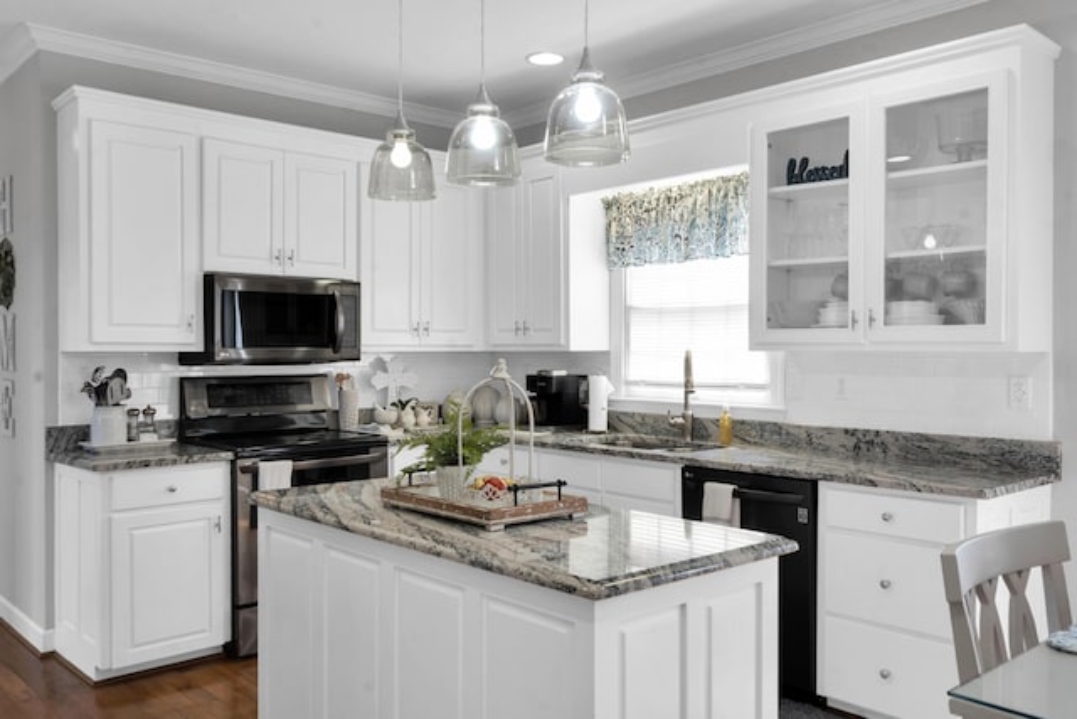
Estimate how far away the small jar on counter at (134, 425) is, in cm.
432.4
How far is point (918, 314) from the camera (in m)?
3.498
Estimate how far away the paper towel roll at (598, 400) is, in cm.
494.9
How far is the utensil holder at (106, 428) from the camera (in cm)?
412.5
